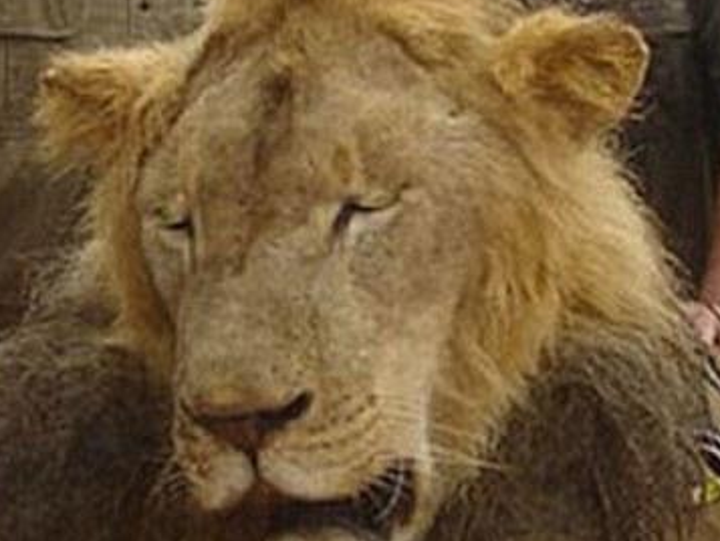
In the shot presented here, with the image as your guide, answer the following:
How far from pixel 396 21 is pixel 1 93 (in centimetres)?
196

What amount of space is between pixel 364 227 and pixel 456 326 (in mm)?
209

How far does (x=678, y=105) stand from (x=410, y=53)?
1864 millimetres

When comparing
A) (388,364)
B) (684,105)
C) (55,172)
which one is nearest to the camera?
(388,364)

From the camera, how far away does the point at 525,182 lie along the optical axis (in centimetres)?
353

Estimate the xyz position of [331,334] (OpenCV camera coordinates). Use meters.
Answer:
(-0.03, 0.07, 3.16)

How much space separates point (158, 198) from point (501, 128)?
1.42 ft

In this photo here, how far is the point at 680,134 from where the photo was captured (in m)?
5.33

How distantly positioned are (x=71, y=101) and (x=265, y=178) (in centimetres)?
50

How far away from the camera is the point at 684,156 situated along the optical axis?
17.5 ft

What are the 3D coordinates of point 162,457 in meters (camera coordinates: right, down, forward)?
(-0.25, 0.24, 3.60)

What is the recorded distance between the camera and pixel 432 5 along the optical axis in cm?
358

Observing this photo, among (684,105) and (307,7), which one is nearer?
(307,7)

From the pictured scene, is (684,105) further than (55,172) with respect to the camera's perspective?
Yes

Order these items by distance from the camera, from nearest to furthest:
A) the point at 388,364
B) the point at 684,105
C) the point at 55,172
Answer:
the point at 388,364 < the point at 55,172 < the point at 684,105

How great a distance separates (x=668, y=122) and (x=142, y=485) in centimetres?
197

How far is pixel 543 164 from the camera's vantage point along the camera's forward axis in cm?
357

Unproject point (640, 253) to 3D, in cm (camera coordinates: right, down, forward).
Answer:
(37, -2, 375)

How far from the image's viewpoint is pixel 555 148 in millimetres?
3588

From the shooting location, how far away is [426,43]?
3521mm

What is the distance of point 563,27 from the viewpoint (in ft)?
11.6

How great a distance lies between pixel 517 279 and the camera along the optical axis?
3510 mm
